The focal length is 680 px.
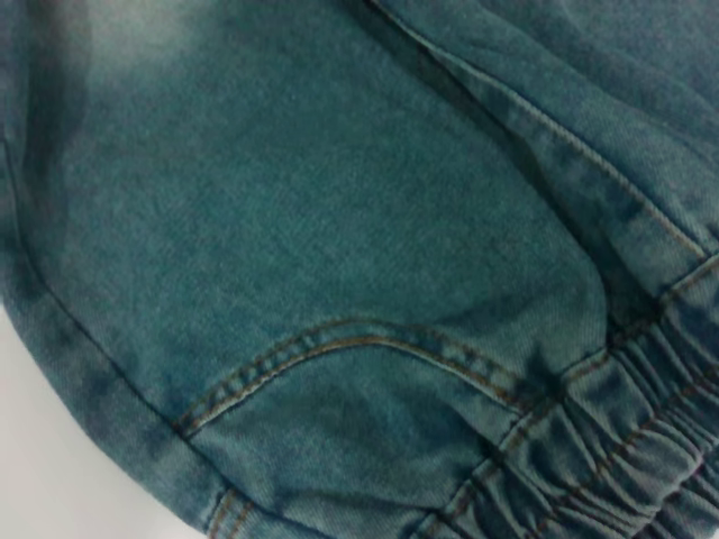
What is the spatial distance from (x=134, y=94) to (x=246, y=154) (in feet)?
0.19

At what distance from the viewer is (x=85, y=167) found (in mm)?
280

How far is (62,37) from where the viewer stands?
299 millimetres

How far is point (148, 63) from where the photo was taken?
0.950 ft

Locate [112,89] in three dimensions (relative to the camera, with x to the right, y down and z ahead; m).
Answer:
(-0.107, -0.077, 0.289)

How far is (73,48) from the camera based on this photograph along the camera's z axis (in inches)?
11.68

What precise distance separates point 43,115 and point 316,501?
19.5cm

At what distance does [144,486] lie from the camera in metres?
0.24

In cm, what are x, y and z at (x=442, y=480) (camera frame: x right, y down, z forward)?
(2.6, 7.1, 23.3)

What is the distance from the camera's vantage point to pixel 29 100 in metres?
0.29

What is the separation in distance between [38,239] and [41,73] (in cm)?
7.5

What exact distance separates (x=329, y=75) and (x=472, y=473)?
164 millimetres

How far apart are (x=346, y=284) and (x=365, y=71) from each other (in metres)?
0.09

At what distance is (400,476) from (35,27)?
0.24m

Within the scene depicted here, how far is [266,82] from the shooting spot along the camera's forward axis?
281 mm

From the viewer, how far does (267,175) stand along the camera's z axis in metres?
0.27

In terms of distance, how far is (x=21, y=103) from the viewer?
288 millimetres

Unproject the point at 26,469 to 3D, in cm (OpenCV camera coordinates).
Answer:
(-12.1, 7.1, 24.4)
